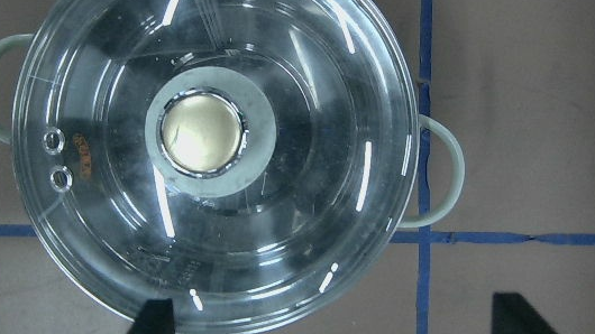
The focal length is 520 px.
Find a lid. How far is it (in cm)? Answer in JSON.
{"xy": [214, 140], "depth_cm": 24.8}
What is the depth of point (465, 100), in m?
0.440
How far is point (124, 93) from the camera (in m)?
0.353
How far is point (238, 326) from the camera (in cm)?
30.2
